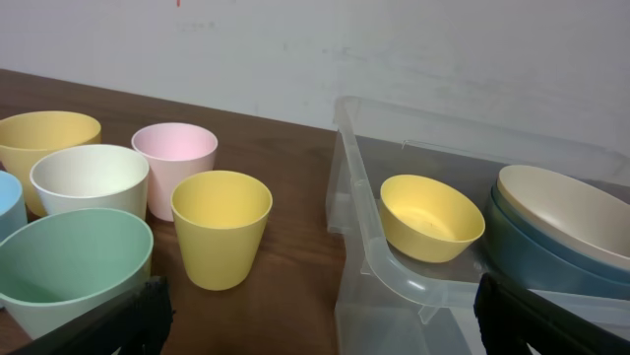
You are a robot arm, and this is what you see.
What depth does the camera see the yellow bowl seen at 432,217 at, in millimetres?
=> 408
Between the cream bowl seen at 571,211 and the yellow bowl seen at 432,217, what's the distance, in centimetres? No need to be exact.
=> 17
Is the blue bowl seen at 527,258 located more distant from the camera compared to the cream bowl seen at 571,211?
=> no
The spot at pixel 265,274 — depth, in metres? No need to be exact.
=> 0.30
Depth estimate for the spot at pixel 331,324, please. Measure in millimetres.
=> 273
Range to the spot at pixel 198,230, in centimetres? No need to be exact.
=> 23
